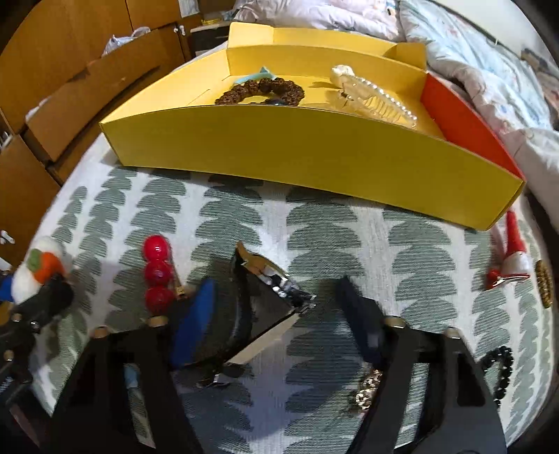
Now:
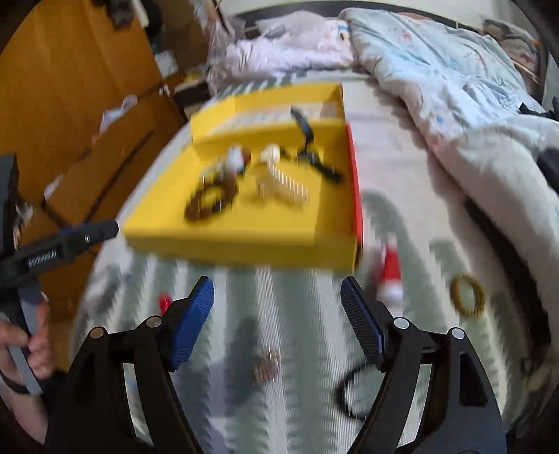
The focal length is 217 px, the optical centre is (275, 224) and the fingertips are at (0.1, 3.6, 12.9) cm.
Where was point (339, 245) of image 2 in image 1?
[498, 173]
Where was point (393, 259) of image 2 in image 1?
[516, 232]
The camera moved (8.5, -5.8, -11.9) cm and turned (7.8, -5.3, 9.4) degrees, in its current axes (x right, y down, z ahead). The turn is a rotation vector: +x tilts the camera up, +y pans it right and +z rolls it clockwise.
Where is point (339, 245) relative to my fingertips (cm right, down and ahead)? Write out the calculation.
Same point in image 1: (498, 173)
Lens distortion: too large to triangulate
Depth by eye ≈ 18.0 cm
Right of the camera ≈ 5.5 cm
Down from the camera ≈ 1.8 cm
From the fingertips = (right, down, depth) - fingertips = (5.5, 1.8, 18.0) - (0.1, 3.6, 12.9) = (5.4, -1.8, 5.1) cm
Between the fingers? no
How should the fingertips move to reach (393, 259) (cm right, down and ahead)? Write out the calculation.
Same point in image 1: (516, 232)
Lens distortion: too large to triangulate
Depth by eye ≈ 19.2 cm
Right of the camera ≈ 11.8 cm
Down from the camera ≈ 3.5 cm
From the fingertips = (right, down, depth) - fingertips = (11.8, 3.5, 19.2) - (0.1, 3.6, 12.9) = (11.7, -0.1, 6.3) cm
Between the fingers? no
